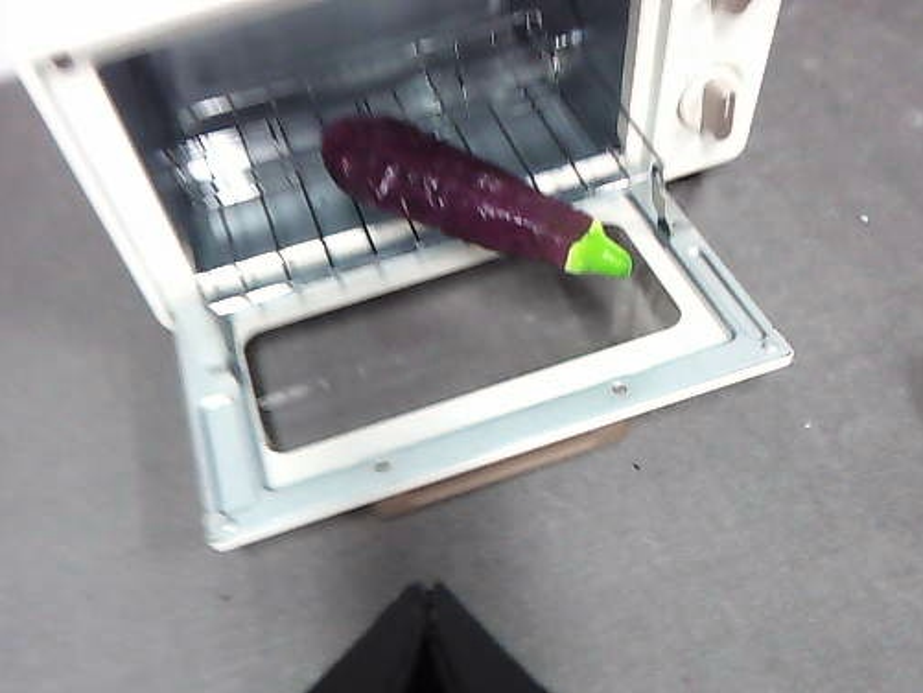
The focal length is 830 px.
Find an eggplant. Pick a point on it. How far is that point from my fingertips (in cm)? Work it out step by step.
Where the fingertips would meet: pixel (431, 644), depth ~ 12.3 cm
Eggplant: pixel (384, 161), depth ~ 42.0 cm
Forward = object depth - fingertip depth = 42.0 - 12.3 = 29.7 cm
Right of the fingertips ~ -2.2 cm
Down from the fingertips ~ -17.1 cm
Distance = sqrt(forward**2 + right**2 + down**2) = sqrt(29.7**2 + (-2.2)**2 + (-17.1)**2) = 34.3 cm
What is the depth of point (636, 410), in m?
0.40
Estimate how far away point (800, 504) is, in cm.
41.1
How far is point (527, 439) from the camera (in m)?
0.40
